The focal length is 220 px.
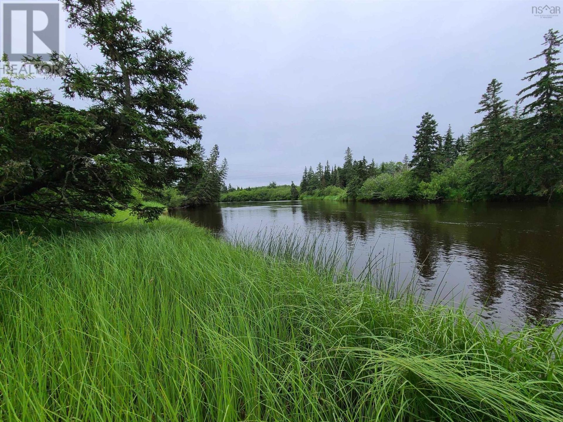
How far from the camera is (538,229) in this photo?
11.4 meters

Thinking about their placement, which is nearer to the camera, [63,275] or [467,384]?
[467,384]

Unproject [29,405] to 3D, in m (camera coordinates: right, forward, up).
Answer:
(-1.36, 1.16, -1.05)

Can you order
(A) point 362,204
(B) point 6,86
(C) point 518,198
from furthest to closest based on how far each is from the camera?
(A) point 362,204, (C) point 518,198, (B) point 6,86

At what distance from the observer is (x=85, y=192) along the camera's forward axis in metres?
5.08

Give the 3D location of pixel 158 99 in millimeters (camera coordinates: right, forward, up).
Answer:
(-3108, 5469, 2826)

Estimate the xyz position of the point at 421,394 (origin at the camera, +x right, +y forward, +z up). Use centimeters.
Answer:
(89, 137, -117)

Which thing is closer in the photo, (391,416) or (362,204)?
(391,416)

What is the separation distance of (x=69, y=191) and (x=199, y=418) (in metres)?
6.37

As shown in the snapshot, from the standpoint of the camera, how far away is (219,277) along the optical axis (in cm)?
290

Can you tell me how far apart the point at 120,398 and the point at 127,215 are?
13282mm

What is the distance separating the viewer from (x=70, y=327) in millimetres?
1556

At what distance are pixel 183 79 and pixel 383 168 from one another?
6095 centimetres

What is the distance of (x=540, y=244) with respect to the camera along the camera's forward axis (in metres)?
8.98

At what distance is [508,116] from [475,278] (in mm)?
33335

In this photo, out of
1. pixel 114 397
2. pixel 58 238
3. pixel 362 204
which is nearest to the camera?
pixel 114 397

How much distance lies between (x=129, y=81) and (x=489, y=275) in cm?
1143

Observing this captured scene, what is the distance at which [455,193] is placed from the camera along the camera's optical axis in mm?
32719

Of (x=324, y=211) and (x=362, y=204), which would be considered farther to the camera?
(x=362, y=204)

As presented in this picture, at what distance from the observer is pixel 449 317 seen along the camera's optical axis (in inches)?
85.7

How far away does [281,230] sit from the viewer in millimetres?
9984

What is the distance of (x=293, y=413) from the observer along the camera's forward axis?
1240mm

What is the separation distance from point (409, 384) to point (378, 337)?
0.44 metres
